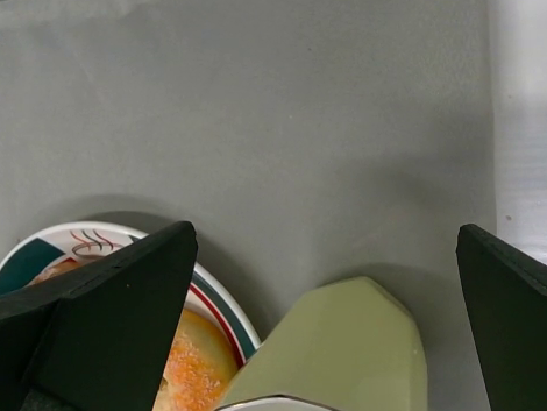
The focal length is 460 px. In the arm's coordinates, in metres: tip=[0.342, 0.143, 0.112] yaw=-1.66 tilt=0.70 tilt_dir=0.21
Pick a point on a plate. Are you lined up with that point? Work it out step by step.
Plate: at (79, 241)
Spot straight below the gripper: (373, 179)
Gap right in the image ≈ -0.169 m
Gap up in the image ≈ -0.042 m
Image right, in the arm's axes = (cos(yaw), sin(yaw)) = (cos(-1.66), sin(-1.66)) = (-0.089, -0.996)
Image up, in the arm's axes = (-sin(yaw), cos(yaw)) = (0.996, -0.089)
Move = gap right × image right + gap up × image up = -0.169 × (-0.089, -0.996) + (-0.042) × (0.996, -0.089) = (-0.027, 0.172) m
Target = tip + move = (0.342, 0.143) + (-0.027, 0.172) = (0.315, 0.315) m
Length of the move = √((-0.027)² + 0.172²) = 0.174 m
Lined up (within 0.02 m)? 0.174 ≥ 0.02, so no
